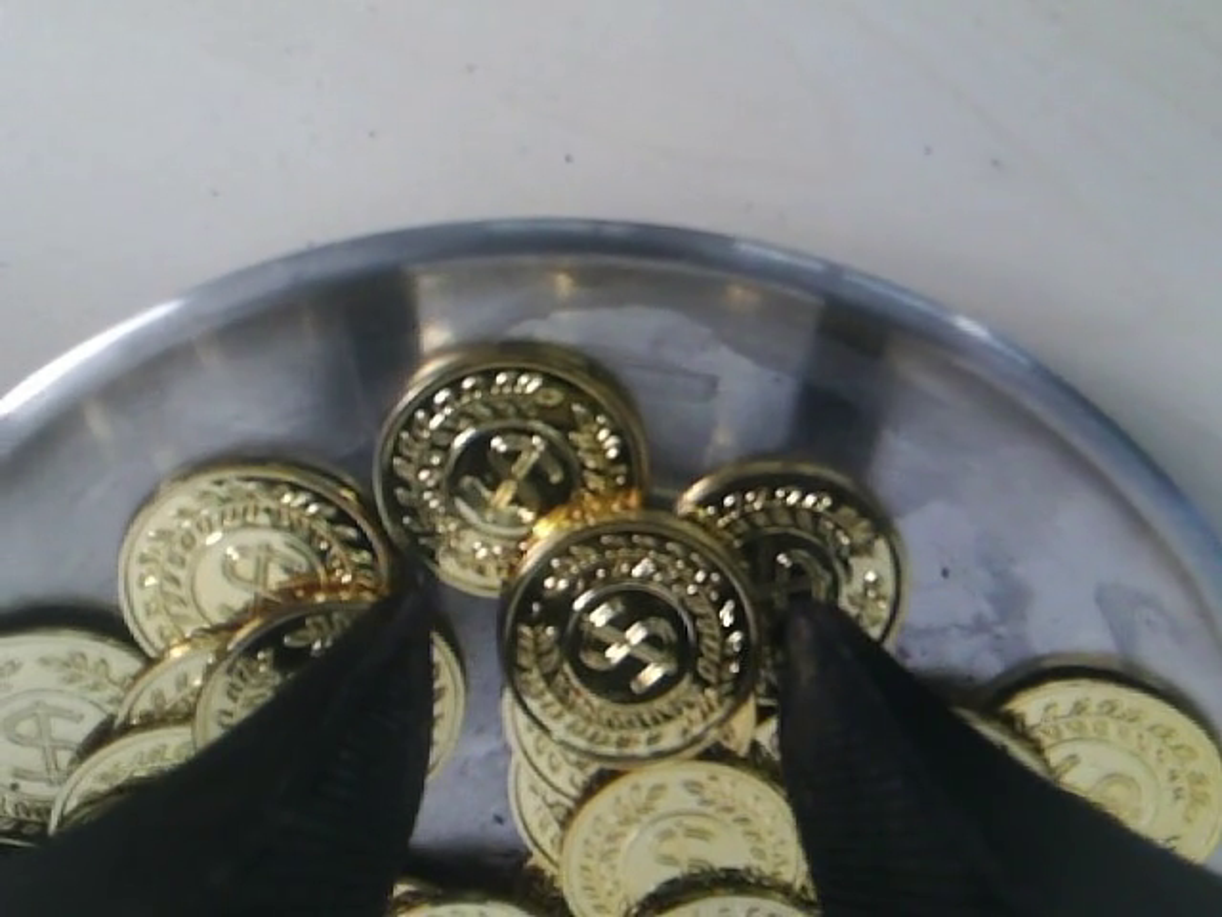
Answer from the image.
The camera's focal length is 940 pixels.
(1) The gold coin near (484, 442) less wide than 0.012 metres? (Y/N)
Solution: N
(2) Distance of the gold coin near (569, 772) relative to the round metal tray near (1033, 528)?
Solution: 0.070 metres or so.
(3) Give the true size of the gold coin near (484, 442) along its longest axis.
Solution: around 0.035 metres
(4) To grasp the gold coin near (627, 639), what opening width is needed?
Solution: Something like 0.033 metres.
